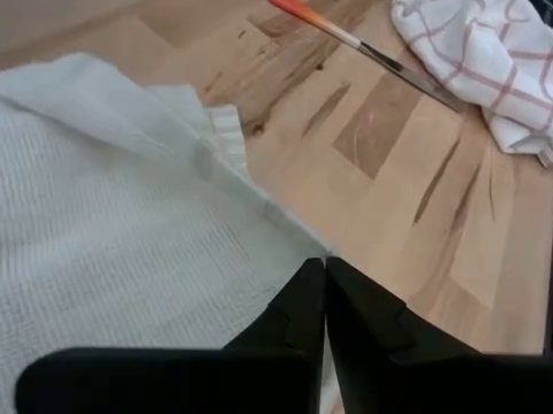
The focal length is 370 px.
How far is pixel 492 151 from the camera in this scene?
0.389 metres

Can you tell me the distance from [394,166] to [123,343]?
0.816 ft

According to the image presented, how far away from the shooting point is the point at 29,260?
0.143 meters

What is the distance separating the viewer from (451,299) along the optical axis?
0.271m

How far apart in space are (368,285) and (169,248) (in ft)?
0.355

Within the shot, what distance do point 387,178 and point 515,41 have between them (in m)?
0.236

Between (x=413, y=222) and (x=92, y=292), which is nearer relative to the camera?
(x=92, y=292)

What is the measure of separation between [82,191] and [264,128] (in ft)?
0.476

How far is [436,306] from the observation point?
26.2 cm

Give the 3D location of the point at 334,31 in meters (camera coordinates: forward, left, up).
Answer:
(0.370, -0.058, 0.175)

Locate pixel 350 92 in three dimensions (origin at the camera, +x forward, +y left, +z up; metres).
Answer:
(0.337, -0.067, 0.104)

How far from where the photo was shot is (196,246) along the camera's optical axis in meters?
0.170

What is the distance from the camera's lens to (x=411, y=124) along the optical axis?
1.155 ft

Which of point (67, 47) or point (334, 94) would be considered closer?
point (67, 47)

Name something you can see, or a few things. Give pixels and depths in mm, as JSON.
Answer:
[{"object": "white towel", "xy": [58, 197], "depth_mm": 156}]

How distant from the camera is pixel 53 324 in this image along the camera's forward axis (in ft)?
0.454

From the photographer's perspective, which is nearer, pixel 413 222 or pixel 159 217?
pixel 159 217

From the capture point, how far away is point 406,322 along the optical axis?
2.54 inches
